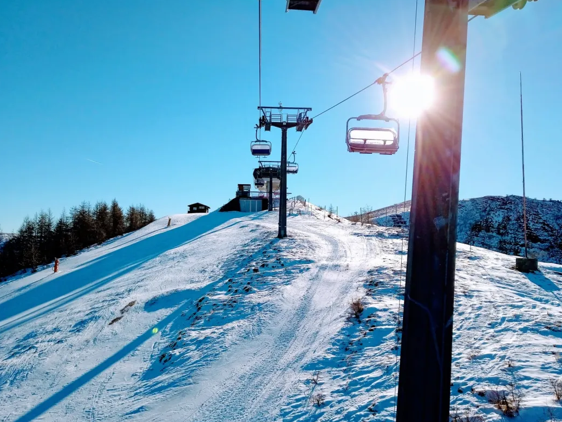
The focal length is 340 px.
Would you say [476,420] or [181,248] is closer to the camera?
[476,420]

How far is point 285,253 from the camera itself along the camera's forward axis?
16385 mm

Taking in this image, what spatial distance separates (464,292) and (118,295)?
42.9 ft

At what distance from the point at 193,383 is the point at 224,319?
2946mm

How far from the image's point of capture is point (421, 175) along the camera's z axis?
2.55 metres

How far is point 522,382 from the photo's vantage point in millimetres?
5387

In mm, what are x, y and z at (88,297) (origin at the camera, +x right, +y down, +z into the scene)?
(-8821, 3956, 15418)

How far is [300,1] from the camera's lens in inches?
163

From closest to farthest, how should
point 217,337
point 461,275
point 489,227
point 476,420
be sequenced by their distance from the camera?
point 476,420, point 217,337, point 461,275, point 489,227

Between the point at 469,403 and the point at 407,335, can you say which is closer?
the point at 407,335

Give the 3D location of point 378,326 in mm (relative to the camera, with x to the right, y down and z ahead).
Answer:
(2346, 2772, 8021)

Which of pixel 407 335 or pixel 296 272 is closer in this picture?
pixel 407 335

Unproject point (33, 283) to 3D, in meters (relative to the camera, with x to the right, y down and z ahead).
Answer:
(-15.44, 4.54, 21.00)

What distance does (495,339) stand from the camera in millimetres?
6943

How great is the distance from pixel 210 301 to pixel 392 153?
7.99m

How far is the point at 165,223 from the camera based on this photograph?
135 ft

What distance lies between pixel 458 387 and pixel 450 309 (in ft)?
13.2

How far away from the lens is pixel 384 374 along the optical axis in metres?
6.12

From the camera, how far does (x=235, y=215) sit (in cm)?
4019

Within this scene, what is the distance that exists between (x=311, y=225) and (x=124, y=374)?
63.9 feet

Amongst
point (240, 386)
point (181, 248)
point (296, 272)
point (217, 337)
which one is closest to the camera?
point (240, 386)

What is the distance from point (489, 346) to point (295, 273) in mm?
7746

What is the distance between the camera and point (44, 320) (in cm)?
1324
